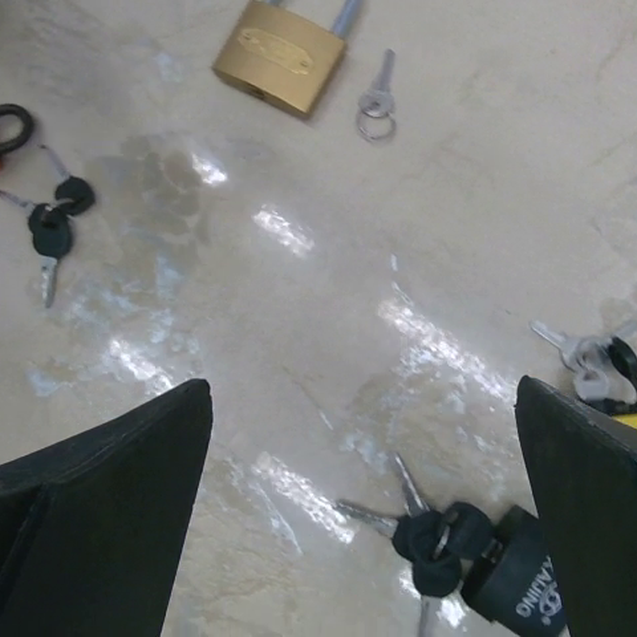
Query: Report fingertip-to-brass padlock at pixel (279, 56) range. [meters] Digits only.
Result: 0.240
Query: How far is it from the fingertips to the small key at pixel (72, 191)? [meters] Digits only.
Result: 0.266
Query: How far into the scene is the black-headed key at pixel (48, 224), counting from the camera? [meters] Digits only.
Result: 0.312
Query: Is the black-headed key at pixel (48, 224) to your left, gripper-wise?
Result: yes
